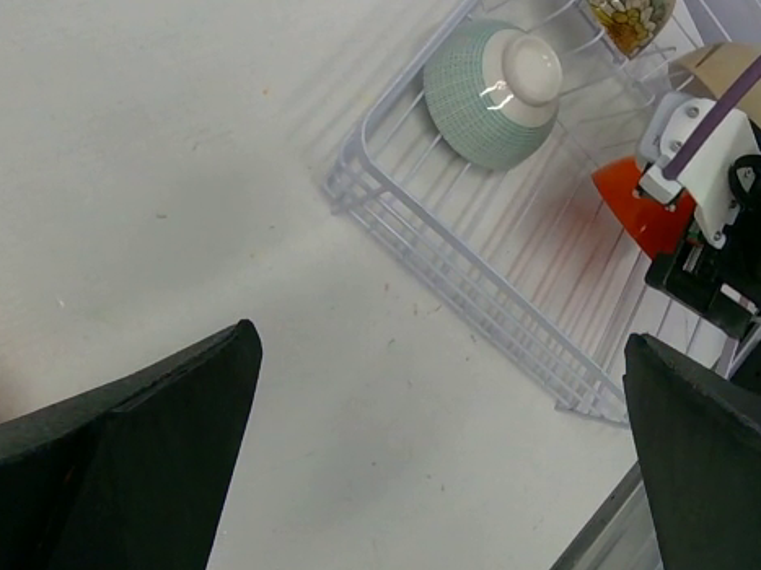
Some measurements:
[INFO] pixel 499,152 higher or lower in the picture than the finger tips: higher
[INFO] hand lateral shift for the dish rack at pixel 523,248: right 4.9cm
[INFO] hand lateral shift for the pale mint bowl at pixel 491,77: right 1.9cm
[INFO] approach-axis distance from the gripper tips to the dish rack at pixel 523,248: 25.8cm
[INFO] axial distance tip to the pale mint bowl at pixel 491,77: 29.0cm
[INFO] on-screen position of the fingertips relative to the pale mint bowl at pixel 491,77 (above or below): below
